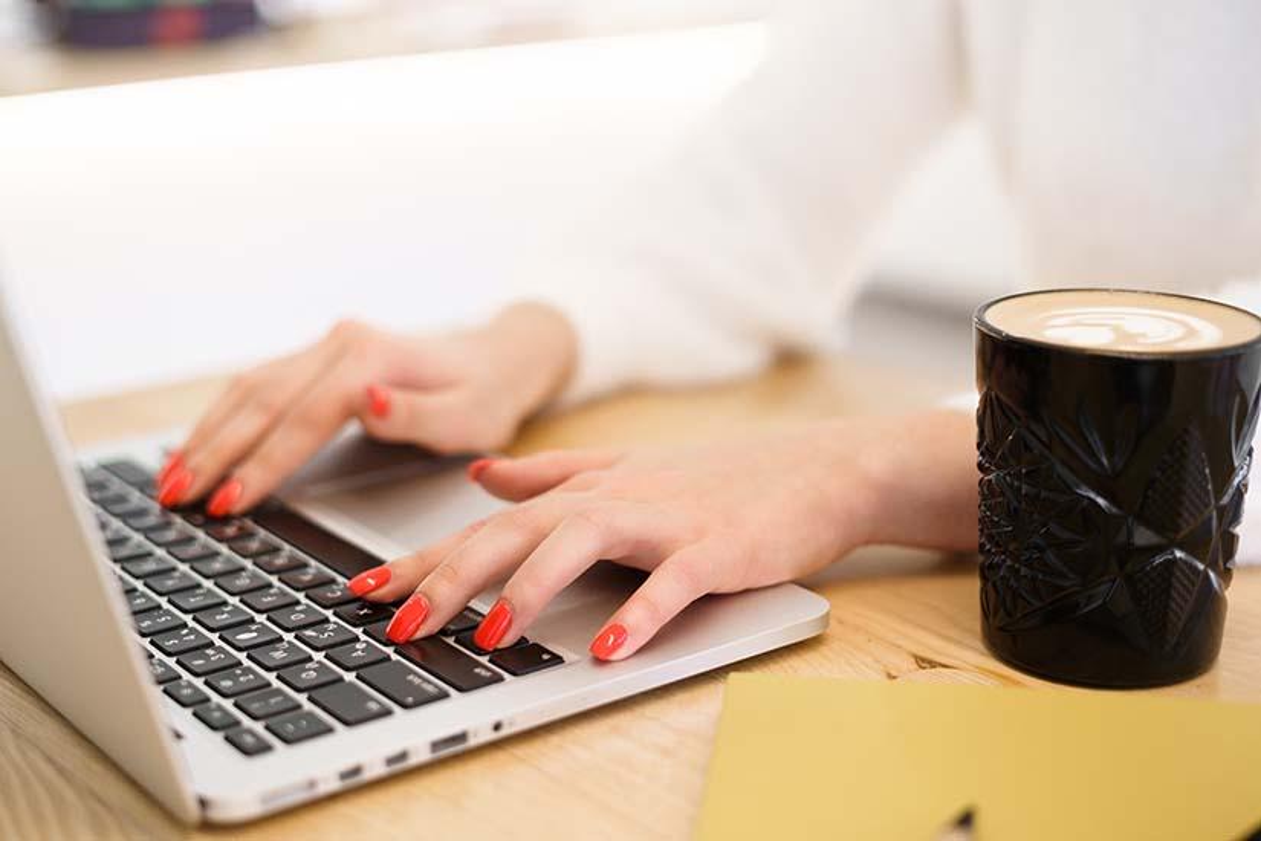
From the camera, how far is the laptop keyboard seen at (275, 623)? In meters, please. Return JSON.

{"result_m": 0.692}

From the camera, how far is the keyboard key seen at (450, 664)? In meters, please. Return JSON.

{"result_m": 0.654}

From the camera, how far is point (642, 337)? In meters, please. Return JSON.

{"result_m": 1.021}

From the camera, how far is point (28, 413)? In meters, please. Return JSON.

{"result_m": 0.561}

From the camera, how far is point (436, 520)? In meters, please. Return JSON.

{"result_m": 0.821}

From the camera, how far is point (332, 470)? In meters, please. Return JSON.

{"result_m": 0.887}

